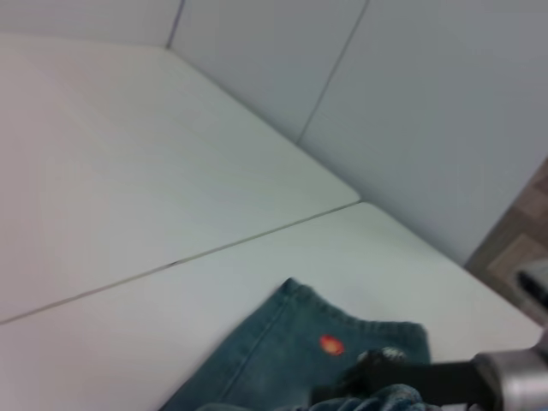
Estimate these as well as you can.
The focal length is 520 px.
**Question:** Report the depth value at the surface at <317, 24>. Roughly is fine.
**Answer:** 94 centimeters

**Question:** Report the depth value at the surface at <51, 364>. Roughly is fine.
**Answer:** 41 centimeters

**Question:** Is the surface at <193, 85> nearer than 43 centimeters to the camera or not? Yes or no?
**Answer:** No

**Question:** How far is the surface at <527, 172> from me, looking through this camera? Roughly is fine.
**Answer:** 79 centimeters

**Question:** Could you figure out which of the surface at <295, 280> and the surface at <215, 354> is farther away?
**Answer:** The surface at <295, 280>

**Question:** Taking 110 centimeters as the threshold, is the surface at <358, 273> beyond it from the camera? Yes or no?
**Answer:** No

